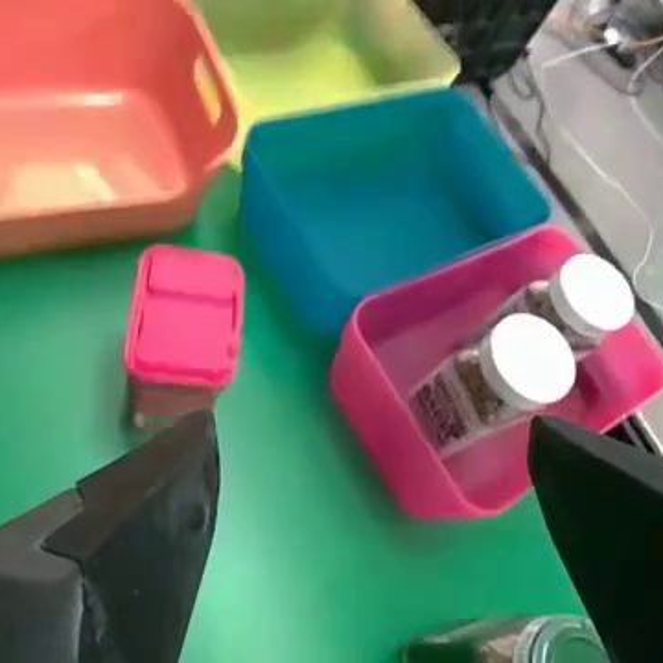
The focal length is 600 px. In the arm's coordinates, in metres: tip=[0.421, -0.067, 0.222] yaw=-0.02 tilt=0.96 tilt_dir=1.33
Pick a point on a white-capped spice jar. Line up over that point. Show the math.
White-capped spice jar: at (507, 376)
Spot straight below the gripper: (212, 608)
Offset right in the image ≈ 0.107 m
Offset up in the image ≈ 0.087 m
Image right, in the arm's axes = (cos(yaw), sin(yaw)) = (cos(-0.02), sin(-0.02)) = (1.000, -0.020)
Image up, in the arm's axes = (-sin(yaw), cos(yaw)) = (0.020, 1.000)
Move = offset right × image right + offset up × image up = 0.107 × (1.000, -0.020) + 0.087 × (0.020, 1.000) = (0.109, 0.085) m
Target = tip + move = (0.421, -0.067) + (0.109, 0.085) = (0.530, 0.018) m
Distance to move = √(0.109² + 0.085²) = 0.138 m
Lined up before moving (within 0.02 m)? 0.138 ≥ 0.02, so no
